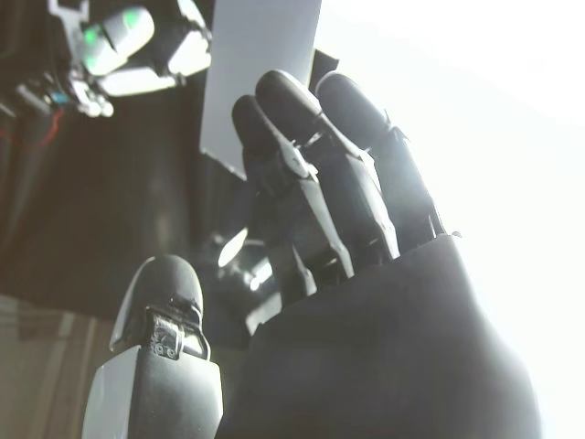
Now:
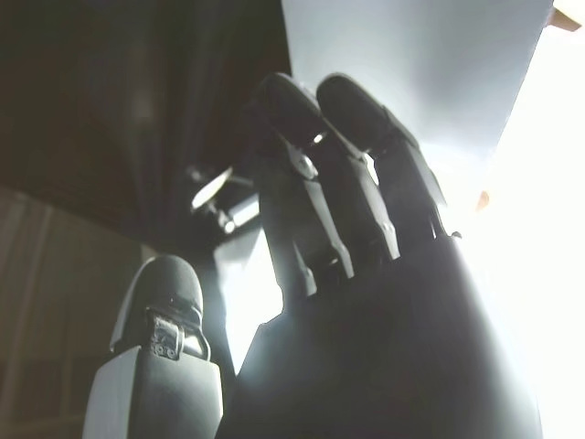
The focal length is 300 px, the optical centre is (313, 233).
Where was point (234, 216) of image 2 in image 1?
[256, 273]
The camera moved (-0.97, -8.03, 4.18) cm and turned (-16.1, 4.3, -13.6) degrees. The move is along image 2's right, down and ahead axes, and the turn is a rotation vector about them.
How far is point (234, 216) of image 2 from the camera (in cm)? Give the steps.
Match in image 1: (256, 273)
Lens distortion: small
With the camera's turn undone = (256, 273) rotated by (16.1, -4.3, 13.6) degrees = (234, 171)
Shift in y = 171 - 216 = -45 px
Pixels from centre = 171 - 233 = -62 px
Depth = (focal length · move down - pixels from centre · move ahead) / shift = (300 · (-8.03) - (-62) · 4.18) / (-45) = (-2409 - (-259.16)) / (-45) = -2149.84 / (-45) = 47.8 cm
